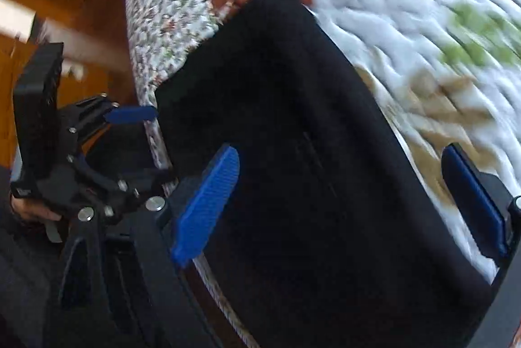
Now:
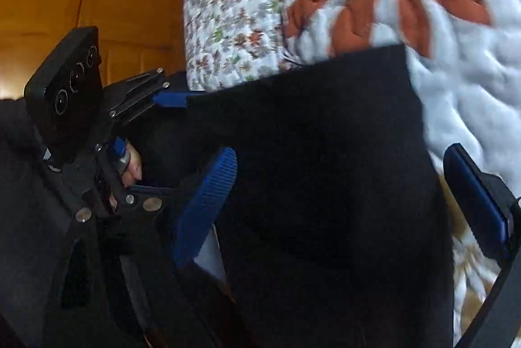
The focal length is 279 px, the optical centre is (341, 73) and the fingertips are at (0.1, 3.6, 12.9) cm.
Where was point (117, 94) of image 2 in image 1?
[72, 115]
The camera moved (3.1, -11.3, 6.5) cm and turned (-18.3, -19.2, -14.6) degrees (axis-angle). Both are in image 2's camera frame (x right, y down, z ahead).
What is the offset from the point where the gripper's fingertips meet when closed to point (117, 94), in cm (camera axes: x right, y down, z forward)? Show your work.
Same point in image 1: (72, 115)
Lens distortion: too large to triangulate
Estimated depth ≈ 19.9 cm
Right of the camera ≈ -21.0 cm
Down from the camera ≈ 1.9 cm
Offset = (right, down, depth) - fingertips = (-21.0, 1.9, 19.9) - (0.1, 3.6, 12.9) = (-21.1, -1.7, 7.0) cm
Between the fingers? no
